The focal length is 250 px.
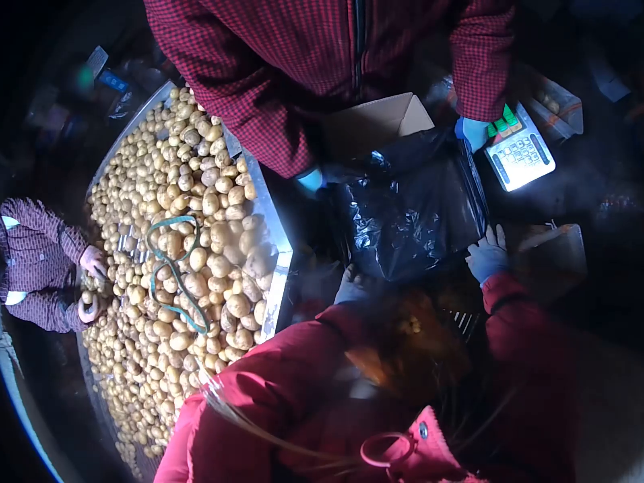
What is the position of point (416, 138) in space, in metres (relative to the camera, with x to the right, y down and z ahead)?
(0.209, -0.241, 0.507)

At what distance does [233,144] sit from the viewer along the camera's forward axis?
50.2 cm

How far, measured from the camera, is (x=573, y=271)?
0.46 metres

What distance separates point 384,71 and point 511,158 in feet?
1.23

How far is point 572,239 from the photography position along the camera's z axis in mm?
460

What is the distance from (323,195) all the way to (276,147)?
18.6 centimetres

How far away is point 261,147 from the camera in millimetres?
416

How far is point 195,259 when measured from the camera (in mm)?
447

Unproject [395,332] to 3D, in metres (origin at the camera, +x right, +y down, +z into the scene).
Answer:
(0.301, 0.383, 0.960)

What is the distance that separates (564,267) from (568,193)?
0.91 metres

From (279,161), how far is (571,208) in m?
1.65

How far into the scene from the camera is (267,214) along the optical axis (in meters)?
0.44

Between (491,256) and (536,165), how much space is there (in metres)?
0.26

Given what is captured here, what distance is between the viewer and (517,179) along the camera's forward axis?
1.475 feet

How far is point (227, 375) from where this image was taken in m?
0.25

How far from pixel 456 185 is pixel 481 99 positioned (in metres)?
0.21

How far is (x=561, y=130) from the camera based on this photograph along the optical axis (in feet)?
1.50

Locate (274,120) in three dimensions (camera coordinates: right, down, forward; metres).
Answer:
(-0.087, -0.208, 0.388)
